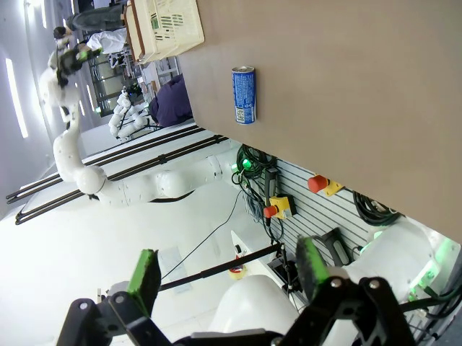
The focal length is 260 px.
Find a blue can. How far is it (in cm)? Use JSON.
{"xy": [244, 84], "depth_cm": 56.2}
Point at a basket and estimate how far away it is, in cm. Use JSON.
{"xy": [172, 21], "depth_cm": 69.1}
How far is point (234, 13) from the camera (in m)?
0.544
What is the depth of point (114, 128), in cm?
290.6
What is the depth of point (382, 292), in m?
0.087
